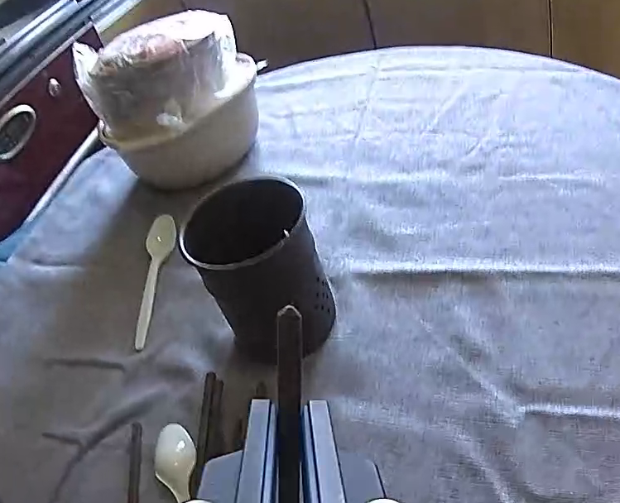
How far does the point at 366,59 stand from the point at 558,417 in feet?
1.744

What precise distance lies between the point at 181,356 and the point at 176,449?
8.2 centimetres

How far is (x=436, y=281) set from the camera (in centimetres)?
36.5

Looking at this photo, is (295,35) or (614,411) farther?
(295,35)

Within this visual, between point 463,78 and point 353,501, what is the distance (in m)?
0.569

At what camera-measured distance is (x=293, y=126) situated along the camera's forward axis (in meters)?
0.568

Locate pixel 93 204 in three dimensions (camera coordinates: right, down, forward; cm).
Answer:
(-25.8, -5.8, 56.7)

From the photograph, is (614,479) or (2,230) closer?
(614,479)

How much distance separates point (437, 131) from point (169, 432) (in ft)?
1.239

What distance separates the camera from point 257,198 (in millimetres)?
333

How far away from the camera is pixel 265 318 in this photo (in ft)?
1.032

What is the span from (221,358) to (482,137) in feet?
1.058

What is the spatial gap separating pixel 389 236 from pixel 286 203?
0.119m

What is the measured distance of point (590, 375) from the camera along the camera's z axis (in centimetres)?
28.0

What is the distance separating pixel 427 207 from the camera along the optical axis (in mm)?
422

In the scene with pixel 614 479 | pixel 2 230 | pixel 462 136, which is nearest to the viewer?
pixel 614 479

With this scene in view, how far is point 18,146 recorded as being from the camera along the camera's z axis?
633 mm

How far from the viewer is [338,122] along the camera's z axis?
1.815 ft

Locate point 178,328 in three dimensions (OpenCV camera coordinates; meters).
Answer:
(-0.105, 0.061, 0.394)

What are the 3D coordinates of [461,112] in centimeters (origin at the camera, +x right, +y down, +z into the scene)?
(16.1, -14.8, 51.1)

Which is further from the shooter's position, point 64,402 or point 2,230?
point 2,230

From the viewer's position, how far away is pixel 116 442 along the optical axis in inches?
12.97

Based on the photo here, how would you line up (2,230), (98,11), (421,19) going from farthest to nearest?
(421,19), (98,11), (2,230)
